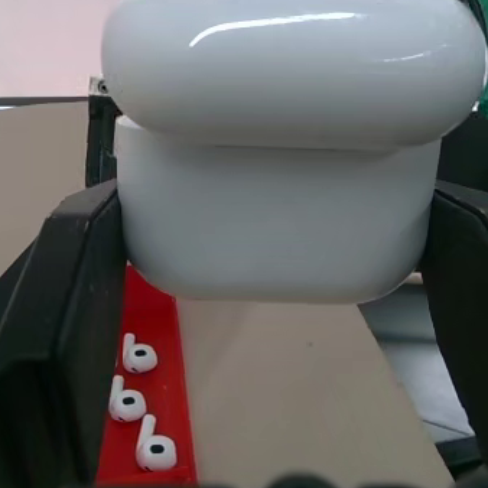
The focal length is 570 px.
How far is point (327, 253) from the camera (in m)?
0.09
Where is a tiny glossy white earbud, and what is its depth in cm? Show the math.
Location: (155, 451)
Endpoints: (137, 443), (173, 443)
Size in pixels = 173 - 137 = 36 px
Real size ~ 1.6 cm
Depth = focal length * real size / size in pixels = 570 * 1.6 / 36 = 25.3 cm
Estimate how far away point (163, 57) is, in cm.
7.1
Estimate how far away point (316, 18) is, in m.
0.07
